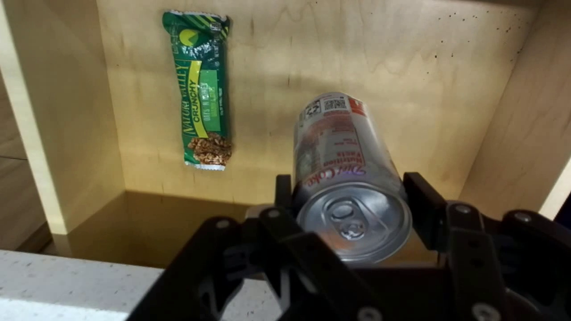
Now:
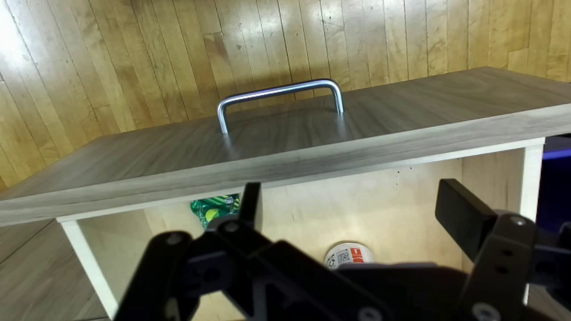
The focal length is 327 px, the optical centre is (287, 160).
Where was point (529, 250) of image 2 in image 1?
on the gripper
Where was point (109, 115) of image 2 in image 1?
out of view
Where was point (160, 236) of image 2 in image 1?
on the gripper
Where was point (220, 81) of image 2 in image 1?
out of view
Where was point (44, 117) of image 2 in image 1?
out of view
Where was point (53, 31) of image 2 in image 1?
out of view
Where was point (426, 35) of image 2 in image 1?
out of view
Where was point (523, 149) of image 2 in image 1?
out of view
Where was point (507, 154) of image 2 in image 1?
out of view
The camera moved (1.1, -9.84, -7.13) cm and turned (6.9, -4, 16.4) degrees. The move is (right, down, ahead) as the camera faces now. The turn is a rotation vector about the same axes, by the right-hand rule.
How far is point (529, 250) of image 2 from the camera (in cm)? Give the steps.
Same point in image 1: it moves with the camera, so can't triangulate
Depth by eye ≈ 9.4 cm
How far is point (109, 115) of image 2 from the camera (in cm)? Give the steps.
Same point in image 1: out of view, so can't triangulate
Depth by eye ≈ 103.6 cm
